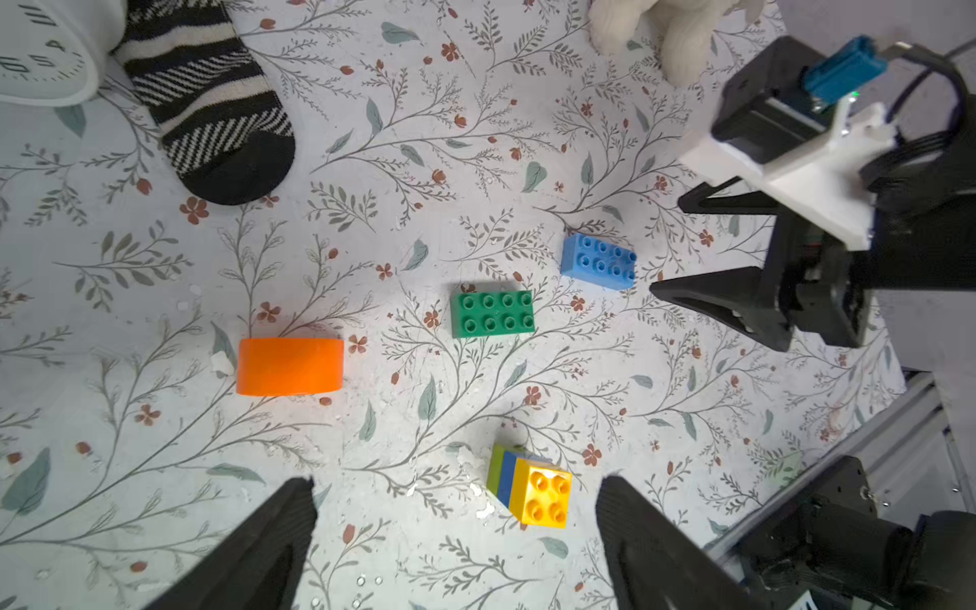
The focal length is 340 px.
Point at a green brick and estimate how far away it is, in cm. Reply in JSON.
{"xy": [492, 314], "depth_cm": 26.0}
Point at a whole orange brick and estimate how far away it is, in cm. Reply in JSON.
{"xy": [290, 367], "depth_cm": 20.3}
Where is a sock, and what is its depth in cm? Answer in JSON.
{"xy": [212, 106], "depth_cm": 22.3}
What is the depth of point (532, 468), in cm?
21.9
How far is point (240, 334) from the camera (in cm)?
22.6
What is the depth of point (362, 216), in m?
0.257
